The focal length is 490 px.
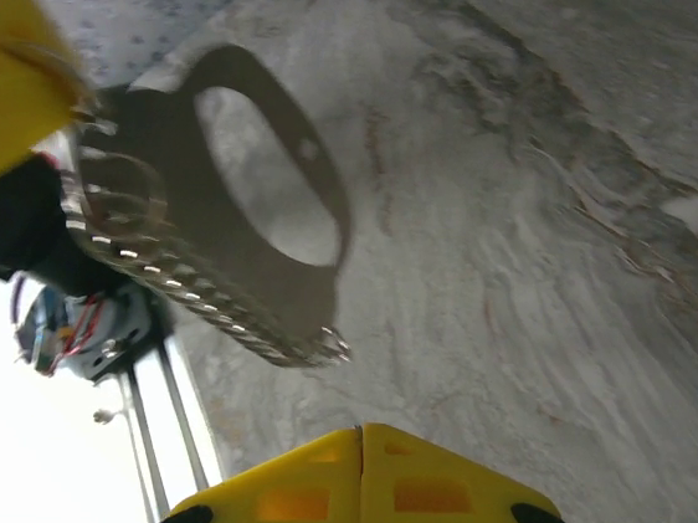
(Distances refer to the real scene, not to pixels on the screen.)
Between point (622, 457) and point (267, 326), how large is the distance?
0.537 feet

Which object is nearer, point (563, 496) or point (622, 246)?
point (563, 496)

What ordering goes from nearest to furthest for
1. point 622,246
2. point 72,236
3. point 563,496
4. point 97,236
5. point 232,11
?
point 97,236, point 563,496, point 622,246, point 72,236, point 232,11

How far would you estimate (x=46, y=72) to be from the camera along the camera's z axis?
11.3 cm

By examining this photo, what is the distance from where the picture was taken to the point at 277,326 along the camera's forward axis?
18.1 cm

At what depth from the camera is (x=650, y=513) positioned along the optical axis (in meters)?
0.194

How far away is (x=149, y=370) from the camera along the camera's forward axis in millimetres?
352

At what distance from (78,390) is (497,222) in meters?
0.333

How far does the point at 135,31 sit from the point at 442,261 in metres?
0.516

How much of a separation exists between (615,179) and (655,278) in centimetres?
6.3

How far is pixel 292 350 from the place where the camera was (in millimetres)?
196

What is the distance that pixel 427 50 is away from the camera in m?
0.384

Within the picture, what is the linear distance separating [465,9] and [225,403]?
349mm

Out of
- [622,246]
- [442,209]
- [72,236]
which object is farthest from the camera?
[72,236]

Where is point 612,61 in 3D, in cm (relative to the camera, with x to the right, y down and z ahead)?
(16.8, -12.7, 30.5)

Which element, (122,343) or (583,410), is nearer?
(583,410)

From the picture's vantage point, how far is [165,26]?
60.3 centimetres

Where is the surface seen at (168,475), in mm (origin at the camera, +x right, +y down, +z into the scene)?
(-114, 135, 304)

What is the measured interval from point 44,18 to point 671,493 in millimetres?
269

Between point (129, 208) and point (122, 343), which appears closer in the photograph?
point (129, 208)

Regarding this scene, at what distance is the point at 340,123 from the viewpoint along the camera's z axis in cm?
38.8

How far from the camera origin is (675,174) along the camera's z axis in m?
0.255

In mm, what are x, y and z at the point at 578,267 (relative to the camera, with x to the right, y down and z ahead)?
(121, 3, 254)
